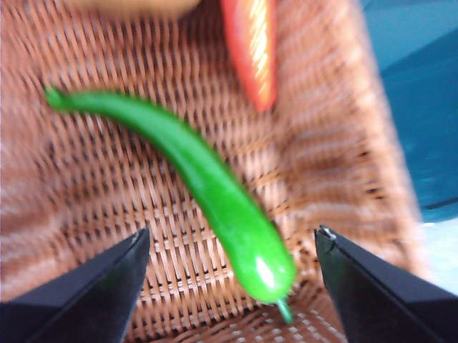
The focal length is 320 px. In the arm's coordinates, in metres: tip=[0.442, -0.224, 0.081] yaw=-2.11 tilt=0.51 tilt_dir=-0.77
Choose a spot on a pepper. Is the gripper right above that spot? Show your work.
Pepper: pixel (208, 186)
Spot straight below the gripper: (226, 234)
Gap right in the image ≈ -0.009 m
Gap up in the image ≈ 0.025 m
Image right, in the arm's axes = (cos(yaw), sin(yaw)) = (cos(-2.11), sin(-2.11)) = (-0.513, -0.858)
Image up, in the arm's axes = (-sin(yaw), cos(yaw)) = (0.858, -0.513)
Move = gap right × image right + gap up × image up = -0.009 × (-0.513, -0.858) + 0.025 × (0.858, -0.513) = (0.026, -0.005) m
Goal = tip + move = (0.442, -0.224) + (0.026, -0.005) = (0.468, -0.229) m
Length of the move = √(0.026² + (-0.005)²) = 0.026 m
Lined up (within 0.02 m)? 0.026 ≥ 0.02, so no
